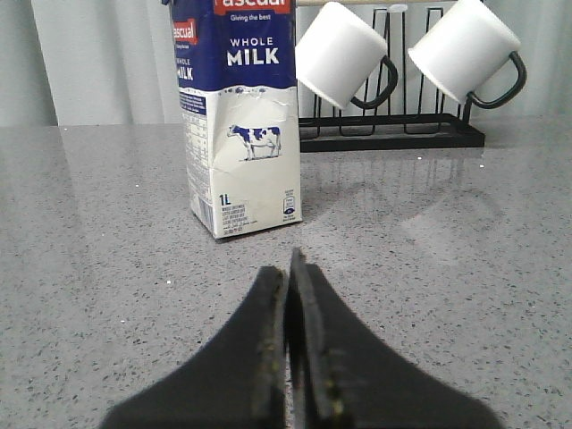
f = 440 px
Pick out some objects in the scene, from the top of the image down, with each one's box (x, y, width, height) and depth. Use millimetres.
- white mug: [408, 0, 118, 109]; 465 mm
- blue white milk carton: [171, 0, 130, 238]; 293 mm
- white mug: [295, 2, 103, 107]; 471 mm
- black dish rack: [299, 5, 186, 147]; 646 mm

